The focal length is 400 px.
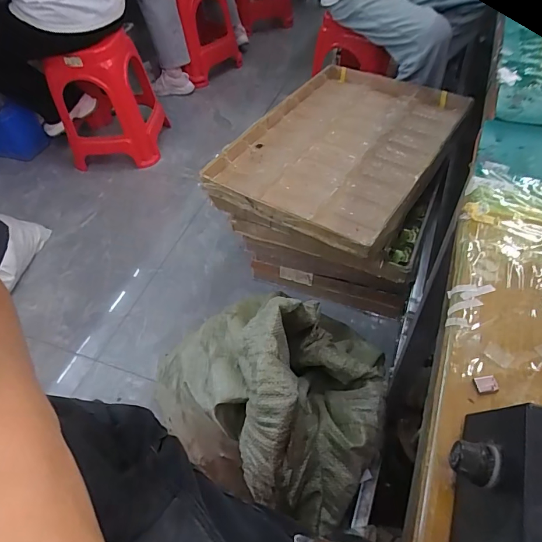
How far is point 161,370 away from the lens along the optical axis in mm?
924

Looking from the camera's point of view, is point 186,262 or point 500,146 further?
point 186,262

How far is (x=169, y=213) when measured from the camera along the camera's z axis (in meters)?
1.50

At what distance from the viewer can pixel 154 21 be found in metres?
1.72

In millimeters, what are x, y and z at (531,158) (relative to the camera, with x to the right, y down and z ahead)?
(201, -87, 308)

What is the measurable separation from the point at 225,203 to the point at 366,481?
0.68 metres

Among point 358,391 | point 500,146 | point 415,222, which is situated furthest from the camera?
point 415,222

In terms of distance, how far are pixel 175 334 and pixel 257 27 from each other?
2.26 metres

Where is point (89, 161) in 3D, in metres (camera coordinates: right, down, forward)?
(-0.736, -0.445, 1.615)

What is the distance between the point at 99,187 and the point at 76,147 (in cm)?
17.0

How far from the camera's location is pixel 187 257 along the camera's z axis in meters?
1.37

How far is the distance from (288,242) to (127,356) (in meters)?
0.57

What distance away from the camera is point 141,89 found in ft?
5.52

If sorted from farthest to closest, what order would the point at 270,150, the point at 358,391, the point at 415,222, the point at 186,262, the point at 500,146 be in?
the point at 186,262 > the point at 270,150 > the point at 415,222 > the point at 358,391 > the point at 500,146

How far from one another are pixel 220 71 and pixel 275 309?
6.068 feet

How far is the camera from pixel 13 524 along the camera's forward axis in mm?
130

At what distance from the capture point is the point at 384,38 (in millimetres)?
1265

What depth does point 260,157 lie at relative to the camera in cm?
107.3

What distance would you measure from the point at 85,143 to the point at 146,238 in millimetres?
459

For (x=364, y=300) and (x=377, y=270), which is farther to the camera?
(x=364, y=300)

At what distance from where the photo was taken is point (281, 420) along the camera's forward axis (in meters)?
0.50

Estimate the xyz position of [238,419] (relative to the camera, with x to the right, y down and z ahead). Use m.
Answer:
(-0.055, 0.250, 0.670)
